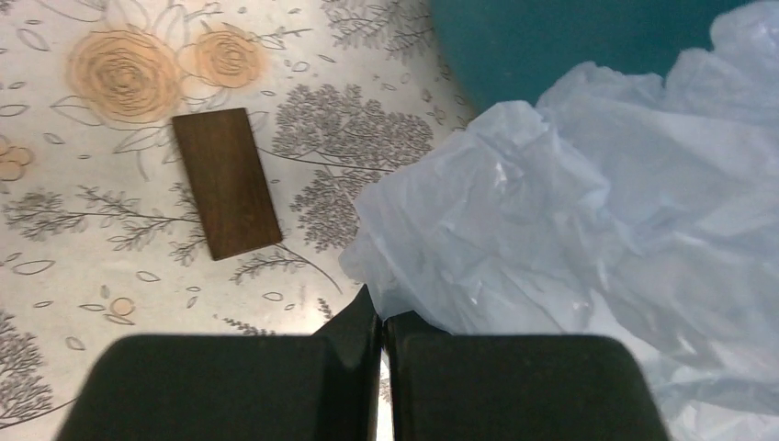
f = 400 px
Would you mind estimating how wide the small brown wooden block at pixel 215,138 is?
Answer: 2.9 centimetres.
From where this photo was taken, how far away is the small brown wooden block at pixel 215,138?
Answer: 16.1 centimetres.
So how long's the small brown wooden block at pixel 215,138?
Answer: 5.9 centimetres.
